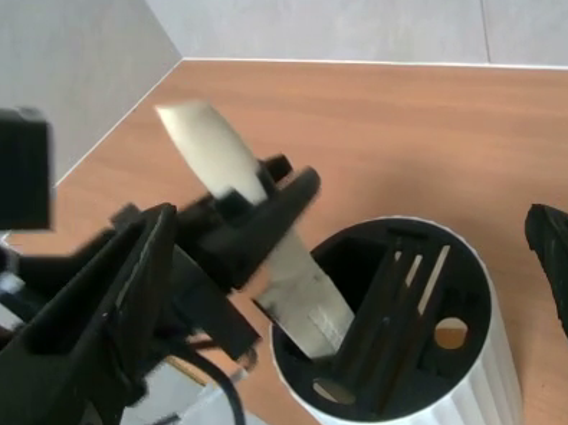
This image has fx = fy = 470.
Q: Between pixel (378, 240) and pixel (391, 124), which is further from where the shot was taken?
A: Pixel (391, 124).
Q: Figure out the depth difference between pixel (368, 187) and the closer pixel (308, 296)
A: 33.4 centimetres.
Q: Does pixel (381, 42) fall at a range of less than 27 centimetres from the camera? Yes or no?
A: No.
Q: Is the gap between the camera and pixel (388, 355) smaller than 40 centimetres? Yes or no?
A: Yes.
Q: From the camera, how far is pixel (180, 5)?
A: 91.8 centimetres.
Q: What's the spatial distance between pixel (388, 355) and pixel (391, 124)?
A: 45.6 centimetres.
